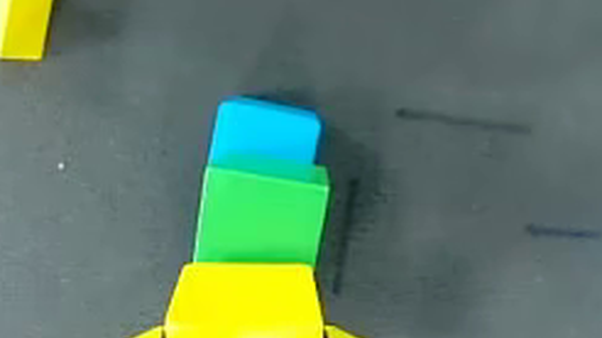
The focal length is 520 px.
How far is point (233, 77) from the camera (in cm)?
18.0
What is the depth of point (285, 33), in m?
0.176
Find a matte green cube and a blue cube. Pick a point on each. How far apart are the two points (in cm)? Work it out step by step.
Matte green cube: at (260, 211), depth: about 12.4 cm
Blue cube: at (250, 126), depth: about 15.1 cm
Gap across the image: about 2.2 cm
Depth gap = 15.1 - 12.4 = 2.7 cm
Total distance = sqrt(gap across the image^2 + depth gap^2) = sqrt(2.2^2 + 2.7^2) = 3.5 cm
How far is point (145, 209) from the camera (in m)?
0.189
